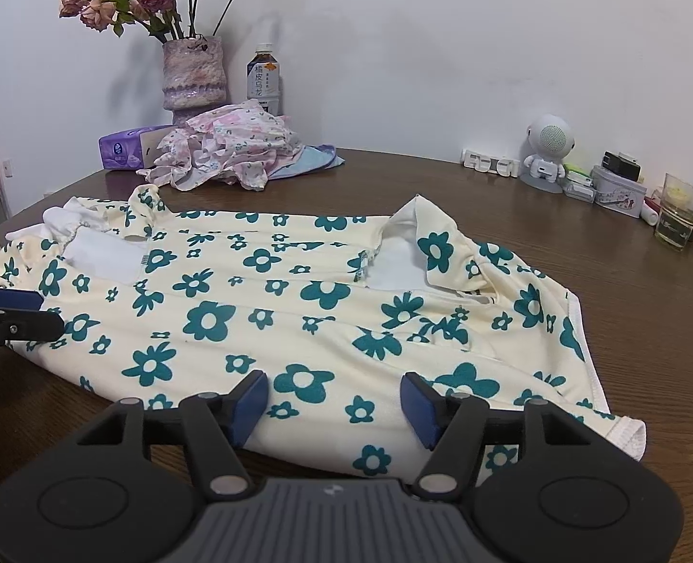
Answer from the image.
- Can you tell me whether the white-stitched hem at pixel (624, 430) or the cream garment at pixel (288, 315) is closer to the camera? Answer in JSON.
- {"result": "white-stitched hem"}
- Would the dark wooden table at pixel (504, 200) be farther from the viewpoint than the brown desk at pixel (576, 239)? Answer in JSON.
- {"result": true}
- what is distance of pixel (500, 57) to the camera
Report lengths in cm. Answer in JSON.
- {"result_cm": 51.0}
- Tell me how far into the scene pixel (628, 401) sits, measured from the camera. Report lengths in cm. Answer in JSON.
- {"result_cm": 16.1}
